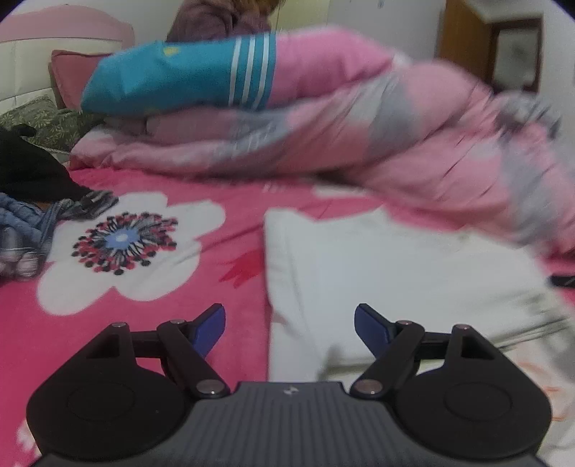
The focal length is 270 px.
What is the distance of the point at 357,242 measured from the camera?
31.2 centimetres

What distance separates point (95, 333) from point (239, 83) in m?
0.414

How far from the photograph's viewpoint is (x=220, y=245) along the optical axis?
29.4 centimetres

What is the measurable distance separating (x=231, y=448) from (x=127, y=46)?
4.792ft

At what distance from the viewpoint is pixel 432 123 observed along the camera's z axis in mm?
461

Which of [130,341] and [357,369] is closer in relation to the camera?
[130,341]

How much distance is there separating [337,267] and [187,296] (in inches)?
5.81

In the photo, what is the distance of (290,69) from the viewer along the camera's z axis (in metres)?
0.397

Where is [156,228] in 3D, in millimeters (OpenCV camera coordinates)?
(-161, -22, 297)

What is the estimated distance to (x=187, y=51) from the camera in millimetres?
371

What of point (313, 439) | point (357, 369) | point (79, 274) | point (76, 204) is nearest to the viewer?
point (313, 439)

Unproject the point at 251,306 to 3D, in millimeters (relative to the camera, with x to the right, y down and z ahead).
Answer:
(-32, 52, 227)

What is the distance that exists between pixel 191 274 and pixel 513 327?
1.154 ft

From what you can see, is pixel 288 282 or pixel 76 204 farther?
pixel 76 204

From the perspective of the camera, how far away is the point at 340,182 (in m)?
0.508

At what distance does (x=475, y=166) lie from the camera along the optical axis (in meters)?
0.440

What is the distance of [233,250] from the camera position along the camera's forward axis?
0.289 meters

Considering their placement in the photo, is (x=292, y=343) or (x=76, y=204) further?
(x=76, y=204)

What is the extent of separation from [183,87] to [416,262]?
455mm

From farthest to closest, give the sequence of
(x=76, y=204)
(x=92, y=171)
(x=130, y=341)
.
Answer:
(x=92, y=171), (x=76, y=204), (x=130, y=341)

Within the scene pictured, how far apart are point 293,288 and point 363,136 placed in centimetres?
33.0

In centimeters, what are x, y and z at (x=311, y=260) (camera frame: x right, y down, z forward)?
(2.2, 1.4, 26.9)

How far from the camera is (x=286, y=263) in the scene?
259mm
